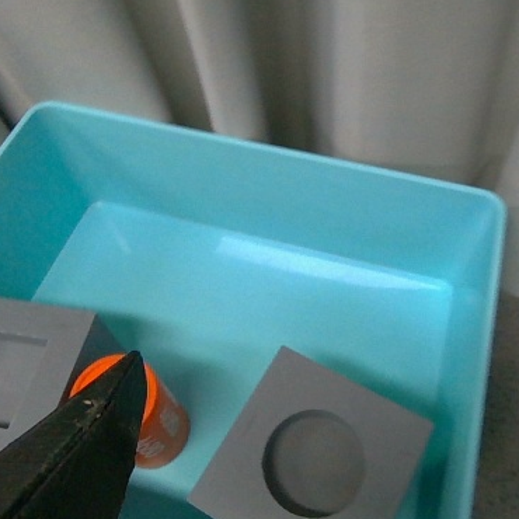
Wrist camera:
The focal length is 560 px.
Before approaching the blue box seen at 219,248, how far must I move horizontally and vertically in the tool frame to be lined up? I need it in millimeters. left: 85 and down: 152
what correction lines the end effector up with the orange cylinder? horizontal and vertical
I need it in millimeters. left: 93 and down: 172
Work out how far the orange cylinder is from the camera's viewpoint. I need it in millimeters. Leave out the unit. 310
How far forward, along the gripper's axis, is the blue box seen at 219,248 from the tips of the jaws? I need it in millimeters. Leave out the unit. 296
